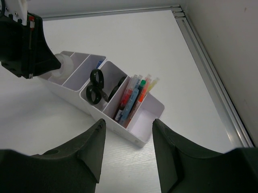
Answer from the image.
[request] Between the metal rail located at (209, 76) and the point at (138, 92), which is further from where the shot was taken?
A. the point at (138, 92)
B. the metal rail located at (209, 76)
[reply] B. the metal rail located at (209, 76)
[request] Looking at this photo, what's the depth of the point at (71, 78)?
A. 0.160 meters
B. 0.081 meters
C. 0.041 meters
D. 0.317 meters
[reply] D. 0.317 meters
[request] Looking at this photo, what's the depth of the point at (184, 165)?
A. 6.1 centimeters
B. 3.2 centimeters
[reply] A. 6.1 centimeters
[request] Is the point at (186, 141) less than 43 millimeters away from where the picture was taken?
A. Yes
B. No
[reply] B. No
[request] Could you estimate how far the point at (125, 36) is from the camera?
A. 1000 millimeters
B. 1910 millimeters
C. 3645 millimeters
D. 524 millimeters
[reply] D. 524 millimeters
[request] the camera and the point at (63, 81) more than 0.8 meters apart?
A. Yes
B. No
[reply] B. No
